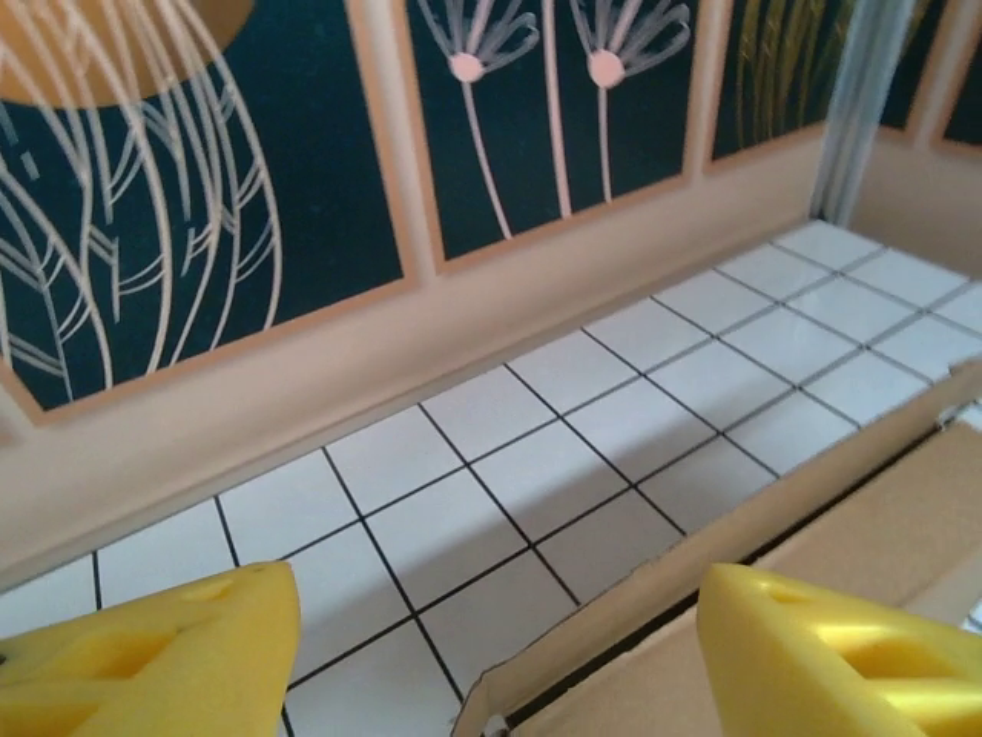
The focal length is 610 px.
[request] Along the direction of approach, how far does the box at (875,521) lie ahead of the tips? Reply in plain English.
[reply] Estimated 0.142 metres.
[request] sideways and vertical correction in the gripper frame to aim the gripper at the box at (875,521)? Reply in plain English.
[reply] Move 0.170 metres to the right and 0.106 metres down.
